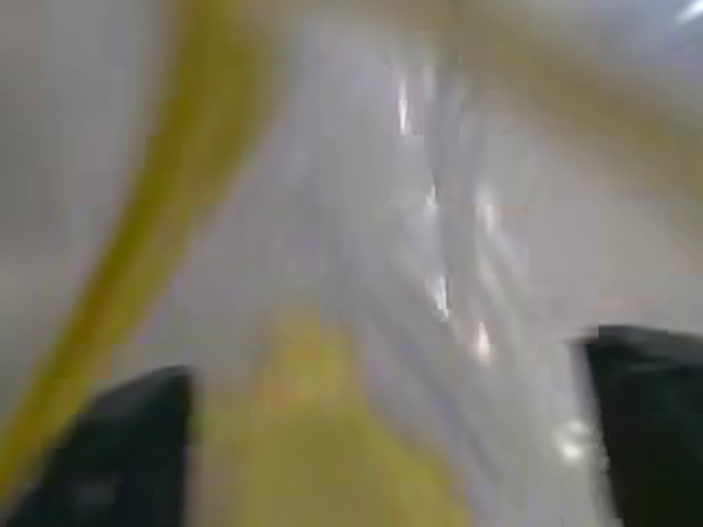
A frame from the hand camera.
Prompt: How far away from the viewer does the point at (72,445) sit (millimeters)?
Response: Approx. 78mm

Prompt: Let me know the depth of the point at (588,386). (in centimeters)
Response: Approx. 9.7cm

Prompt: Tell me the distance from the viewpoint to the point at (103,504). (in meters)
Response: Approx. 0.070m

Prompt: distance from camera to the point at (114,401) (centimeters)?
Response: Approx. 8.7cm

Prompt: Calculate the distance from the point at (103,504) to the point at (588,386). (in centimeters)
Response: Approx. 5.5cm

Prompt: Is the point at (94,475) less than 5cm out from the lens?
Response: Nope

